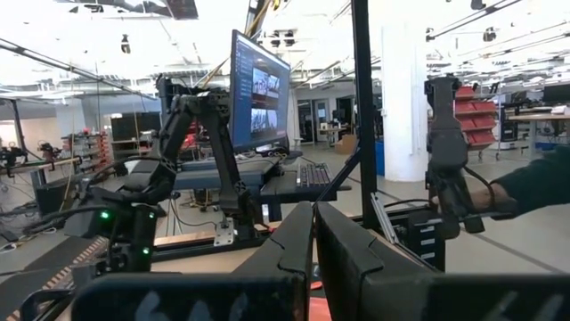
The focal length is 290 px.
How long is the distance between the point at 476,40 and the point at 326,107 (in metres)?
2.67

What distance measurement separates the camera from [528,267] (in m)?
2.00

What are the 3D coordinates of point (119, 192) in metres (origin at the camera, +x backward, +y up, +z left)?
(-0.460, -0.046, 0.269)

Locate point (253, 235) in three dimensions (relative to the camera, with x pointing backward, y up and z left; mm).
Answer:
(-784, -197, 93)

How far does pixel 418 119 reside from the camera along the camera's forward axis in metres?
3.71

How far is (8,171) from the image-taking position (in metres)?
3.54

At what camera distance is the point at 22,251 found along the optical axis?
9.361ft

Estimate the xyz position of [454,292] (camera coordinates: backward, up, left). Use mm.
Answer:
(-35, -16, -21)

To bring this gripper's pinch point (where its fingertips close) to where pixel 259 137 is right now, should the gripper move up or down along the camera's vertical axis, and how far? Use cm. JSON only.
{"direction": "up", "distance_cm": 12.9}

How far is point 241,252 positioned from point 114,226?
35.1cm

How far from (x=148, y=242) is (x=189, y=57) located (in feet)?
16.19

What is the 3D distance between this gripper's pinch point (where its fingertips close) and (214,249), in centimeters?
69.9

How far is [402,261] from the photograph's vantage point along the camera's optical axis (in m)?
0.06

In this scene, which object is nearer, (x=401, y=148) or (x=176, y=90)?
(x=176, y=90)

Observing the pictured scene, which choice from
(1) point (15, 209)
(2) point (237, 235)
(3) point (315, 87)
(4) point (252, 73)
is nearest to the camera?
(2) point (237, 235)

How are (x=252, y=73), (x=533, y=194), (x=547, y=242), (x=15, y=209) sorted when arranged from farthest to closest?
(x=15, y=209)
(x=547, y=242)
(x=252, y=73)
(x=533, y=194)

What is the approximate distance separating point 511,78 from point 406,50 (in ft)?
8.61

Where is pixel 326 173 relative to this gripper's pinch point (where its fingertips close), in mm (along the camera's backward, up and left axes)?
(-1104, -24, -153)

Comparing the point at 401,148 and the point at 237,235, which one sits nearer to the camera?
the point at 237,235

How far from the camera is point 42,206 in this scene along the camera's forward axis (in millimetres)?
3456

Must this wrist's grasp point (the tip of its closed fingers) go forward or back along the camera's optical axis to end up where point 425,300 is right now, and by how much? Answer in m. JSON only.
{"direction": "back", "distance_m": 0.072}

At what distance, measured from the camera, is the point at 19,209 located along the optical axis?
11.627 ft

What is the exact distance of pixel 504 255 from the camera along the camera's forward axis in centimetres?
216.6

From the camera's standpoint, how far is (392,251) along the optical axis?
6.7 centimetres

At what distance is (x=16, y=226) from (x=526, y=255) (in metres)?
5.02

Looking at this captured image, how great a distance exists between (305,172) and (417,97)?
9.884 feet

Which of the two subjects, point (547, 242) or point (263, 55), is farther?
point (547, 242)
